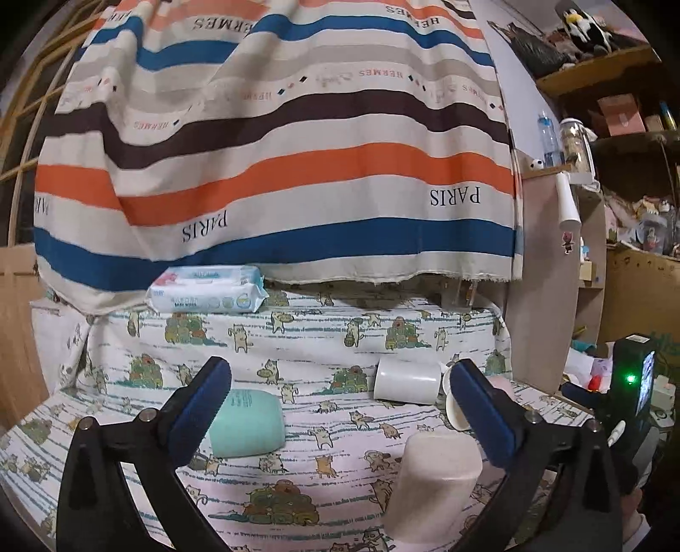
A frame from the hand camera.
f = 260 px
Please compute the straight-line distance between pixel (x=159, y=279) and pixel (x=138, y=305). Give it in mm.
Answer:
It's about 70 millimeters.
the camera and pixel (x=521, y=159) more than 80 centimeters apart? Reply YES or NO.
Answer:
NO.
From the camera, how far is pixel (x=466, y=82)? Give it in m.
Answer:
Its depth is about 0.417 meters.
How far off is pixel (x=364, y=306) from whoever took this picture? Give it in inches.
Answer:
Approximately 21.2 inches.
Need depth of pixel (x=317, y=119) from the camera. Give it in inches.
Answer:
Looks like 16.7 inches.
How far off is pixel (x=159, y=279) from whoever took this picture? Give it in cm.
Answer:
38.7 centimeters.
